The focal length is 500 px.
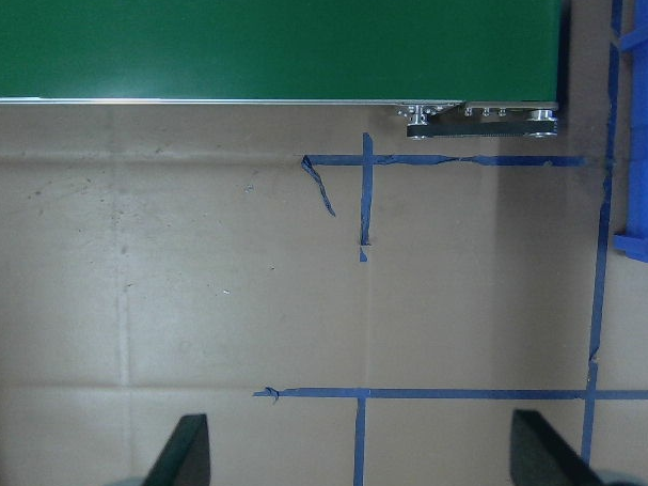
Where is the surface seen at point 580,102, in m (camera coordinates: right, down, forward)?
(0.248, -0.136, 0.481)

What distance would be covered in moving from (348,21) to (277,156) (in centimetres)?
14.1

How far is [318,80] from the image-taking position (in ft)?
1.35

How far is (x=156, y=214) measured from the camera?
49.2 centimetres

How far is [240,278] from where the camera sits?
19.66 inches

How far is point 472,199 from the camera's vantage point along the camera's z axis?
1.612 ft

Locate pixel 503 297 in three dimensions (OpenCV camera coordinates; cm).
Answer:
(18.1, 5.5, 50.2)

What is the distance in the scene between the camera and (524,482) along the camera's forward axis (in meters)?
0.14

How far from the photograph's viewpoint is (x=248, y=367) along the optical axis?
0.51m

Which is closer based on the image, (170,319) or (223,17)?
(223,17)

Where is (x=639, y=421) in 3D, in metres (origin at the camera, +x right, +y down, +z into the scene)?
(0.331, 0.187, 0.517)

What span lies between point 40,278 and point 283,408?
0.924 feet

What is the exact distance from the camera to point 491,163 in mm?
487

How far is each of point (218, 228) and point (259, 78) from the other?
0.16m

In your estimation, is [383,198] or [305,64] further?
[383,198]

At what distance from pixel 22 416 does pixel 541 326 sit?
0.55 meters

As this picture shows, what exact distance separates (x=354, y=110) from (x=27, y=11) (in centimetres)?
29.3

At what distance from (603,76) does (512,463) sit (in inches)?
17.93

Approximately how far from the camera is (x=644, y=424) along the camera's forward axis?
0.52 m

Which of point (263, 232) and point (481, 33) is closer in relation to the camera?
point (481, 33)

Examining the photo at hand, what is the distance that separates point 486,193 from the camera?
49.1 centimetres
